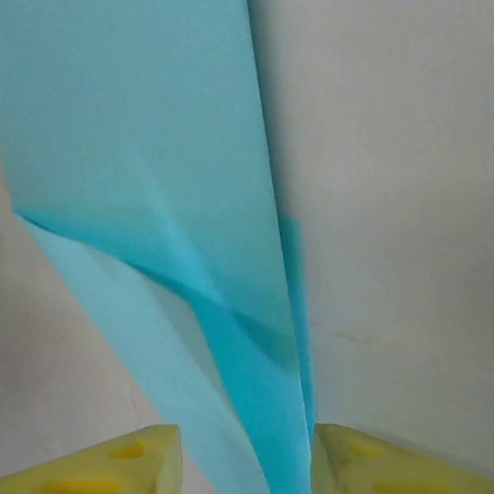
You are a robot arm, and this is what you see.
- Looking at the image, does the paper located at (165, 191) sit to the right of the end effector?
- no
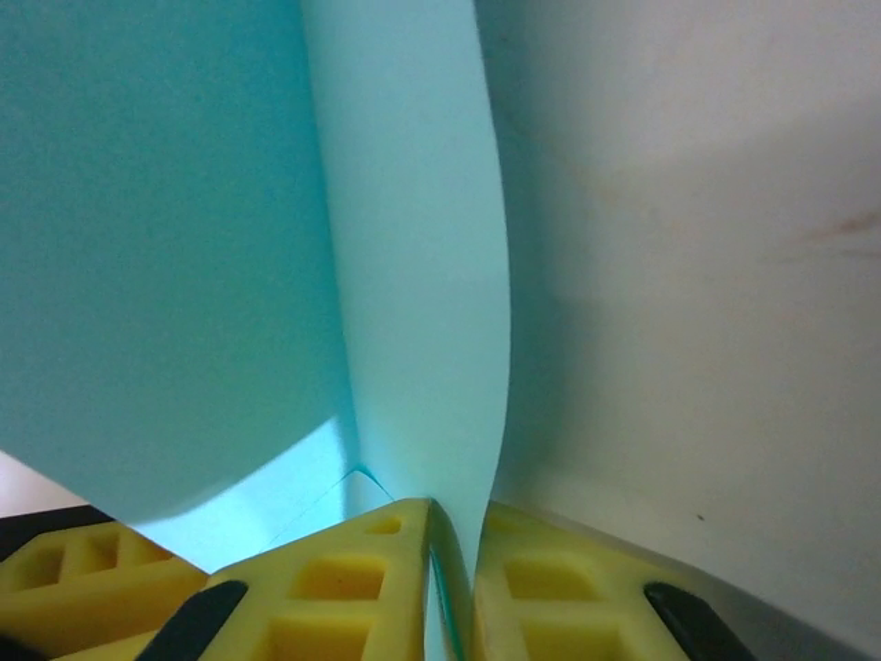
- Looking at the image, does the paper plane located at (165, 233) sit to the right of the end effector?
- no
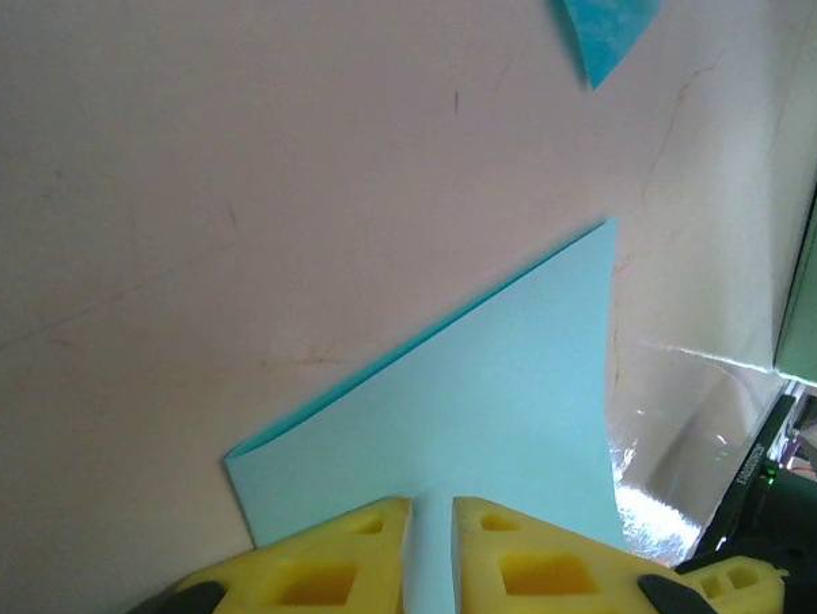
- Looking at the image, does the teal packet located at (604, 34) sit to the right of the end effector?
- yes
